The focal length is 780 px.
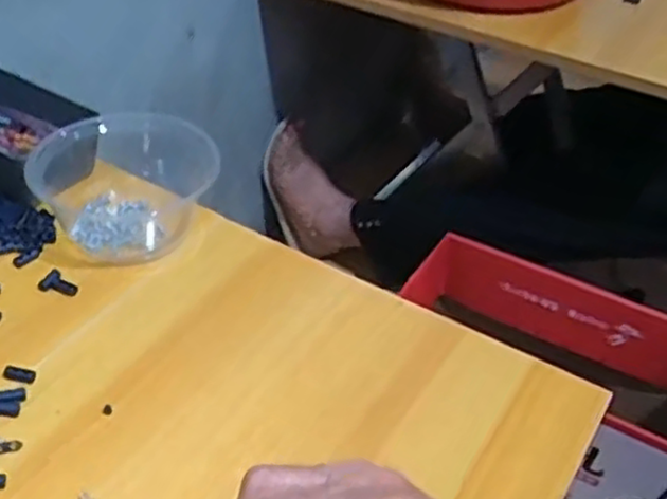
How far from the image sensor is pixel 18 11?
70.8 cm

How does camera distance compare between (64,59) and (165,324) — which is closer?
(165,324)

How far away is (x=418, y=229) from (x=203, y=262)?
0.730 meters

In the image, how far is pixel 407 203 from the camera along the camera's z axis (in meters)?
1.218

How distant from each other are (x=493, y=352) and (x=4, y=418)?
307 mm

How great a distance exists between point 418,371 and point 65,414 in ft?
0.721

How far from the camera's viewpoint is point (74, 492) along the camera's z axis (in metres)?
0.398

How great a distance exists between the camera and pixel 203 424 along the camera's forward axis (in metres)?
0.447

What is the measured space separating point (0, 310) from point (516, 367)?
0.337 meters

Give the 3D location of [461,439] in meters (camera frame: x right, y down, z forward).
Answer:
(0.073, 0.112, 0.466)

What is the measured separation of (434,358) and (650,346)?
0.629 metres

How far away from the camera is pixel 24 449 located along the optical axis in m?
0.414

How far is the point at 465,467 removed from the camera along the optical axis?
0.455 metres

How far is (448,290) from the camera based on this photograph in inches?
44.85

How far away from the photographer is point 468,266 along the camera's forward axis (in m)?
1.101

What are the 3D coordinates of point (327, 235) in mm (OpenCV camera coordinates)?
(-14, -23, 1339)

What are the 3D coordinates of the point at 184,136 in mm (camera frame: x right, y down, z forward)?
(-115, -86, 589)

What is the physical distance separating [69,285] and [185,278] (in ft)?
0.265

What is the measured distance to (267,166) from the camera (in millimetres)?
1309
